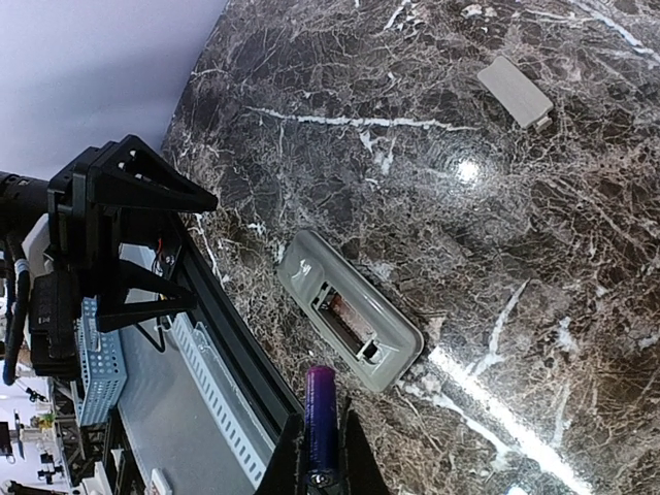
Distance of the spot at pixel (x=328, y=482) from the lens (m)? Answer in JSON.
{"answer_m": 0.08}
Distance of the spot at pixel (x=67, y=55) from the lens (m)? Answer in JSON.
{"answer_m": 0.43}
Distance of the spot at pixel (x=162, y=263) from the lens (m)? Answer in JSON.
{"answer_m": 0.47}
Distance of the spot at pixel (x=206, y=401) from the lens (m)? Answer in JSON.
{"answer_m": 0.37}
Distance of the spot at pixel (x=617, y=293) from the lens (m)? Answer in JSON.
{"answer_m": 0.13}
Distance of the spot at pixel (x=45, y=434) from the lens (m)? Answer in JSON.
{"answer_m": 1.98}
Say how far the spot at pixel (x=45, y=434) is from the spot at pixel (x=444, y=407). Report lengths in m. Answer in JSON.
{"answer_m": 3.23}
